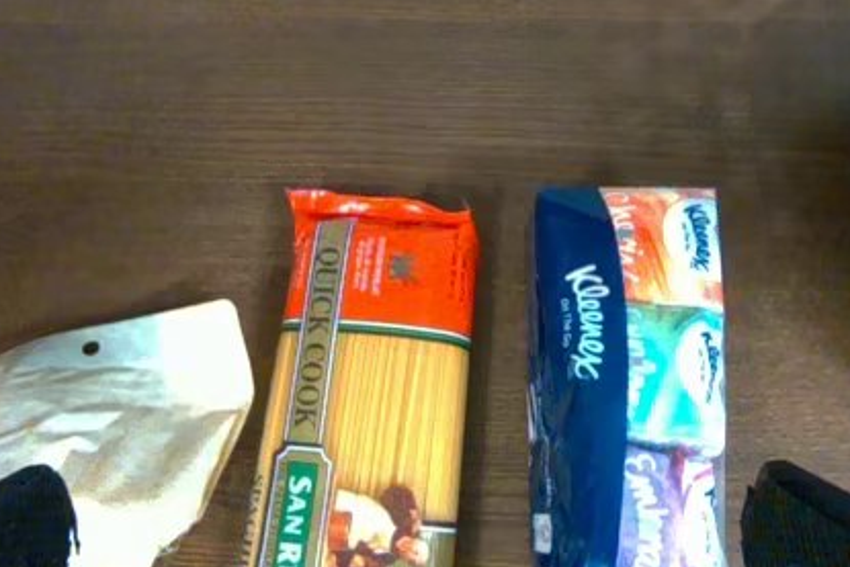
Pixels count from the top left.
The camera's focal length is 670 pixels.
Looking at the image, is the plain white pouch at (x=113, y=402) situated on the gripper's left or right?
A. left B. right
A

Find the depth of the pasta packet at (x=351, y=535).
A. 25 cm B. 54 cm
A

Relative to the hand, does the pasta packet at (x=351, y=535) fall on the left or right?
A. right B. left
B

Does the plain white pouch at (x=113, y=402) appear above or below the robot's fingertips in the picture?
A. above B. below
A

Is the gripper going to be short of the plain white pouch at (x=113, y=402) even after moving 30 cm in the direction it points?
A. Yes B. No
B

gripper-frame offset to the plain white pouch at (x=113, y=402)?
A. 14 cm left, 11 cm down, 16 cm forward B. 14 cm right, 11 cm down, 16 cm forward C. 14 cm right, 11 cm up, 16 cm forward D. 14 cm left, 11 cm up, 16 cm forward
A

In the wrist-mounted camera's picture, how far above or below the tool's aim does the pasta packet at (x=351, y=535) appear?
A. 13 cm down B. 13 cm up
A

